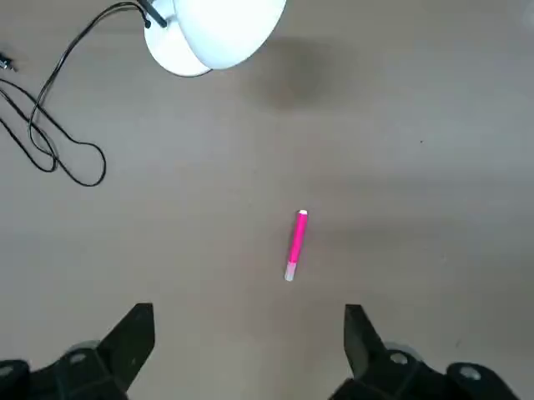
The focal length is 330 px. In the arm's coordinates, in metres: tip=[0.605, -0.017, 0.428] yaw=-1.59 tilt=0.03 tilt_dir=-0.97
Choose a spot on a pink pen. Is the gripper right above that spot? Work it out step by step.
Pink pen: pixel (295, 245)
Spot straight below the gripper: (261, 206)
Gap right in the image ≈ 0.060 m
Gap up in the image ≈ -0.068 m
Image right, in the arm's axes = (cos(yaw), sin(yaw)) = (cos(-1.59), sin(-1.59)) = (-0.019, -1.000)
Image up, in the arm's axes = (-sin(yaw), cos(yaw)) = (1.000, -0.019)
Move = gap right · image right + gap up · image up = 0.060 · (-0.019, -1.000) + (-0.068) · (1.000, -0.019) = (-0.069, -0.059) m
Target = tip + move = (0.605, -0.017) + (-0.069, -0.059) = (0.536, -0.076) m
Length of the move = √((-0.069)² + (-0.059)²) = 0.091 m
Lined up (within 0.02 m)? 0.091 ≥ 0.02, so no
